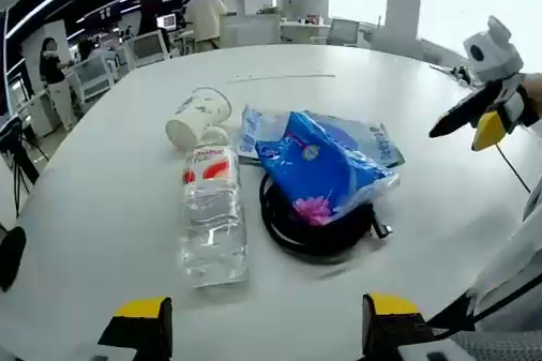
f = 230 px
In camera-relative terms, what left/right, up/down and forward/back movement carries the bright-blue crinkled wrapper located at (326, 179) to the position of the bottle located at (213, 241)?
A) 3.7 inches right / 2.0 inches down / 1.1 inches back
B) 3.7 inches left / 2.0 inches up / 1.1 inches back
C) 3.7 inches left / 2.0 inches down / 1.1 inches back
D) 3.7 inches right / 2.0 inches up / 1.1 inches back
=> C)
Horizontally in the photo, is the path from the bright-blue crinkled wrapper to the white paper cup to the right or to the left?
A) left
B) right
=> A)
relative to the camera, is the white paper cup farther or closer than the bottle?
A) closer
B) farther
=> B)
Looking from the bright-blue crinkled wrapper in the image, is the white paper cup up or down?
A) down
B) up
=> B)
Would the gripper, opening to 4 inches, be wide enough for the bottle?
A) Yes
B) No
=> A)
